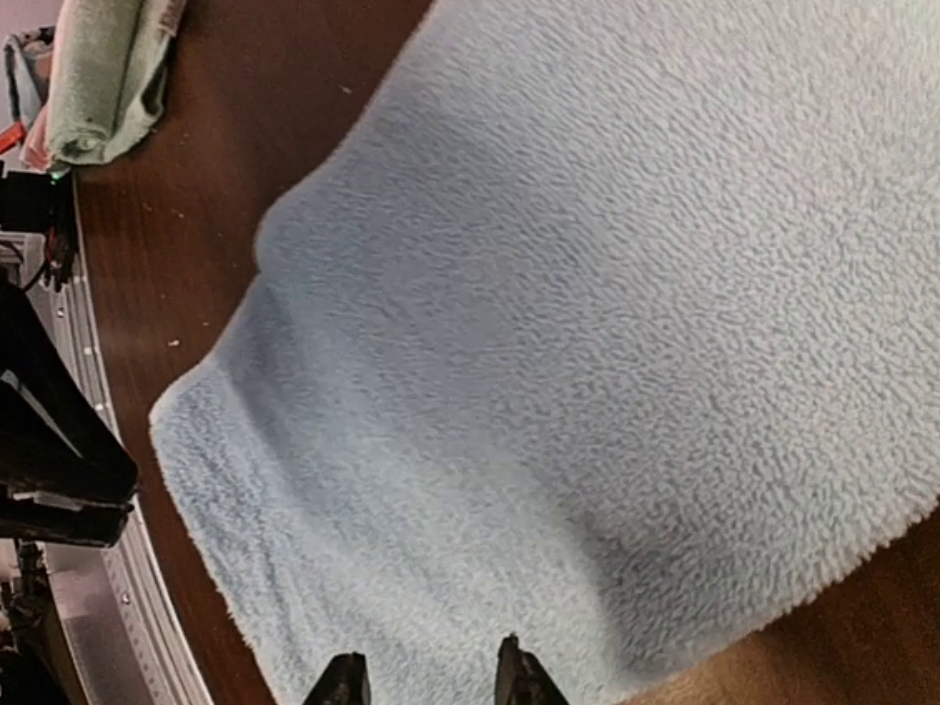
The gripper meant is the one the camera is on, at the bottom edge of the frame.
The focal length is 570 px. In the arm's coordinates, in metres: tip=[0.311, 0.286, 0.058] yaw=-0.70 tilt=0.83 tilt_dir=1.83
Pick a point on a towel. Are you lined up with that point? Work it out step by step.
Towel: pixel (118, 27)
Going straight down, the gripper lands at: (536, 619)
Offset right in the image ≈ -0.285 m
Offset up in the image ≈ 0.306 m
Image right, in the arm's axes = (cos(yaw), sin(yaw)) = (cos(-0.70), sin(-0.70)) = (0.765, -0.644)
Image up, in the arm's axes = (-sin(yaw), cos(yaw)) = (0.644, 0.765)
Move = offset right · image right + offset up · image up = -0.285 · (0.765, -0.644) + 0.306 · (0.644, 0.765) = (-0.021, 0.418) m
New position = tip + move = (0.311, 0.286) + (-0.021, 0.418) = (0.290, 0.704) m
Length of the move = √((-0.021)² + 0.418²) = 0.419 m
Lined up (within 0.02 m)? 0.419 ≥ 0.02, so no
